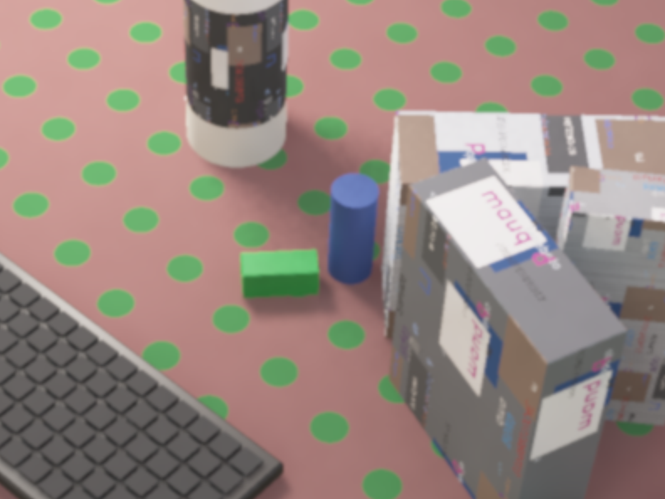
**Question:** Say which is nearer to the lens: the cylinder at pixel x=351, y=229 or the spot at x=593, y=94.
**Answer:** The cylinder at pixel x=351, y=229.

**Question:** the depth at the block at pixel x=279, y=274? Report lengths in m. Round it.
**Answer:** 1.2 metres.

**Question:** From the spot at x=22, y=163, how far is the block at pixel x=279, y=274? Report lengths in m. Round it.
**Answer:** 0.2 metres.

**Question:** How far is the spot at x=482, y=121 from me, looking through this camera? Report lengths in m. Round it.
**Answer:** 1.2 metres.

